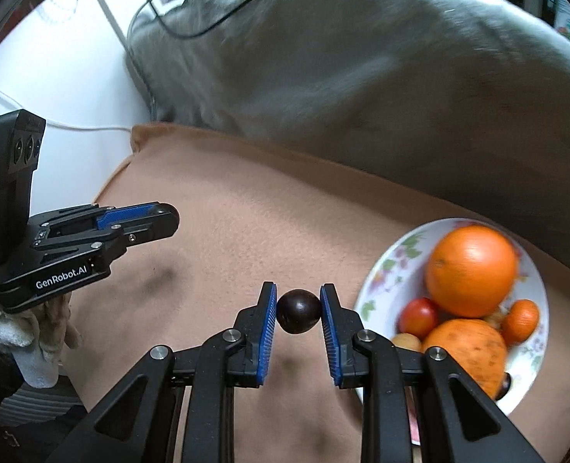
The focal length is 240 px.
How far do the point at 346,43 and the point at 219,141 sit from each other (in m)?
0.23

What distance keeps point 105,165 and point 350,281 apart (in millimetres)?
430

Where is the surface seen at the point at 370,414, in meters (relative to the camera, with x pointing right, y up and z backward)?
(0.022, -0.050, -0.047)

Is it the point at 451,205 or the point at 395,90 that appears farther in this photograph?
the point at 451,205

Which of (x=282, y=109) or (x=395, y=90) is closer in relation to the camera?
(x=395, y=90)

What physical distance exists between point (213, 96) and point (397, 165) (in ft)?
0.68

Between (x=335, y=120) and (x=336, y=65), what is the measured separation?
0.04 metres

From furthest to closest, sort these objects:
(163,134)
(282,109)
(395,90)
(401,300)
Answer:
1. (163,134)
2. (282,109)
3. (401,300)
4. (395,90)

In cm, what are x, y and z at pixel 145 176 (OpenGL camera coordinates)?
(-22.4, 8.7, -32.6)

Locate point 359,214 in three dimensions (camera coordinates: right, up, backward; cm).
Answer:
(6.8, 1.6, -21.0)

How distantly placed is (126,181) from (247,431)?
15.72 inches

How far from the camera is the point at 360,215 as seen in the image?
0.685ft

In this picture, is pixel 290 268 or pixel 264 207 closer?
pixel 290 268

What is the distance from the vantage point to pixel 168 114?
32.8 centimetres

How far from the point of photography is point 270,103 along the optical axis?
0.19 metres

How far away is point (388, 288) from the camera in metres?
0.16

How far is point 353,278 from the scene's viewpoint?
0.19m

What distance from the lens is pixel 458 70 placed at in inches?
3.14

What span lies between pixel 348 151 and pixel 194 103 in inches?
9.61

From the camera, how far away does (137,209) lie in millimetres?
164

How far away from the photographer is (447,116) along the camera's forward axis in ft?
0.36

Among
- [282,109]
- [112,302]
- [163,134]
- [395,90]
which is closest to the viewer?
[395,90]

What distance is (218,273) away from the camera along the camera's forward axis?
22.2cm
